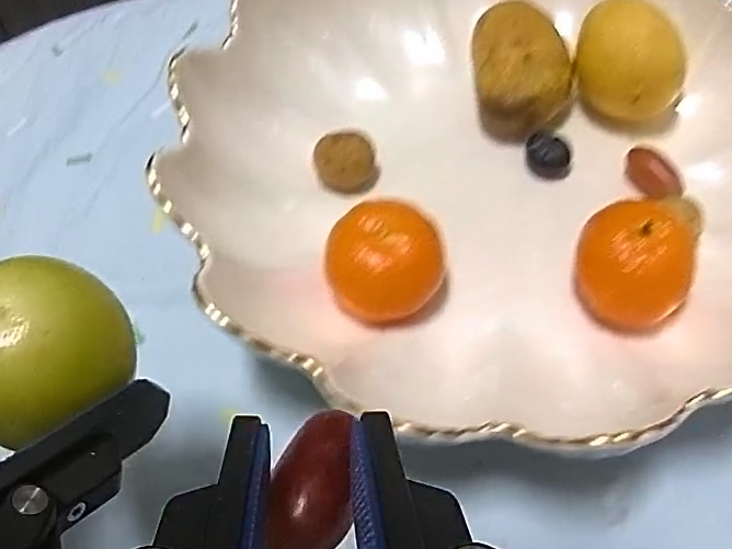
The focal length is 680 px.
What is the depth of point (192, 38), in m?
0.392
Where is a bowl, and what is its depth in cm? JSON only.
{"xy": [349, 44], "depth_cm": 32.6}
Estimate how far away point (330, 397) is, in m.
0.183
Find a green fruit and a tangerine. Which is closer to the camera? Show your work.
Green fruit: pixel (37, 341), depth ≈ 13.4 cm
Tangerine: pixel (385, 247), depth ≈ 23.5 cm
Depths: 13.4 < 23.5
Answer: green fruit
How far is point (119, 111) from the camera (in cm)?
36.4
